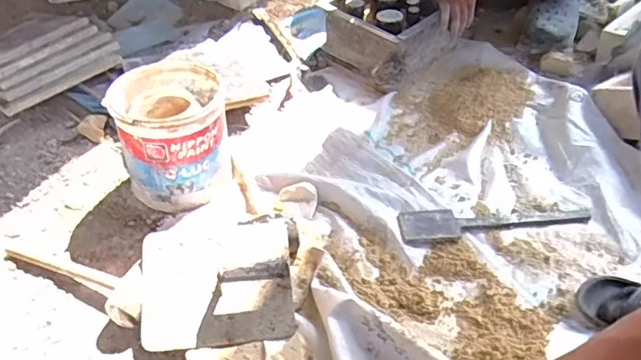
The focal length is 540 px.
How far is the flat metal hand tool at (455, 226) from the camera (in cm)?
91.8
